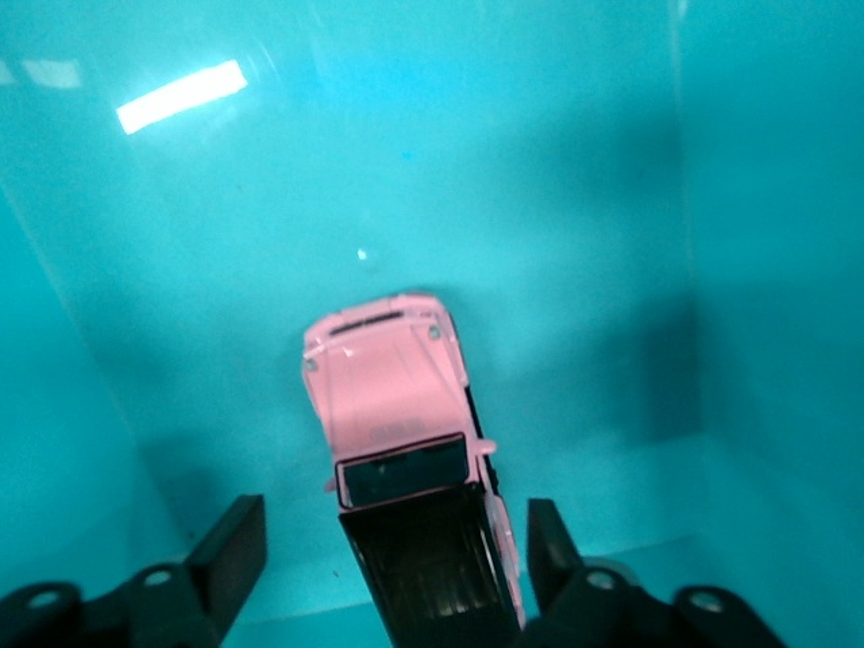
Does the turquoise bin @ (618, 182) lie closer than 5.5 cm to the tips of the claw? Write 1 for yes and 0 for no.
0
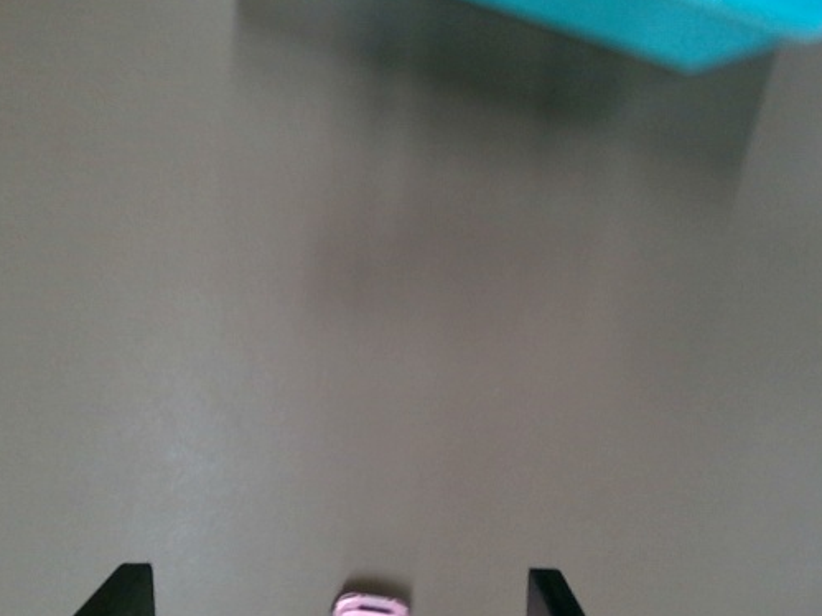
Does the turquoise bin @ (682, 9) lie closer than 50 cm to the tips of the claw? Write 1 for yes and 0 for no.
1
